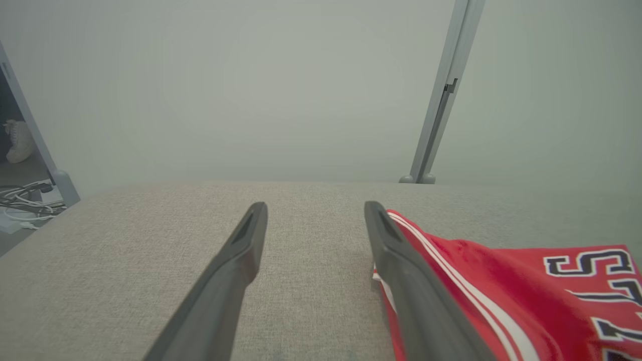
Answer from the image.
Could you estimate how far the spot at (199, 209) is from the camera in millimetres? A rough figure will do.
Answer:
Approximately 297 mm.
Could you estimate how far the spot at (169, 262) is from the camera in millimetres? A rough figure will do.
Answer:
Approximately 219 mm.
Could you estimate how far the spot at (484, 230) is from the camera in millimetres? A rough figure will do.
Answer:
Approximately 280 mm.
Could you estimate how far the spot at (494, 39) is from the camera in millimetres? A rough figure will do.
Answer:
Approximately 544 mm.
Could you estimate how far the spot at (102, 141) is from the camera in millimetres? A rough figure will do.
Answer:
Approximately 570 mm.
Could you estimate how far the spot at (183, 96) is from the camera in millimetres? A rough figure will do.
Answer:
Approximately 540 mm.
Report the depth value at the spot at (344, 239). [millimetres] A rough figure will do.
Answer:
Approximately 254 mm.
